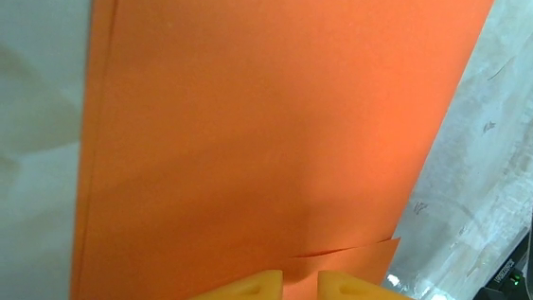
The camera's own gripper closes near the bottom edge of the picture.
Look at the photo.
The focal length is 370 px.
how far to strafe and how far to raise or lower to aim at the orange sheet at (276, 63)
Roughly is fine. left by 0.00 m, up by 0.06 m
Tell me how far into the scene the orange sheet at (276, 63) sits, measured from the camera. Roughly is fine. 0.06 m
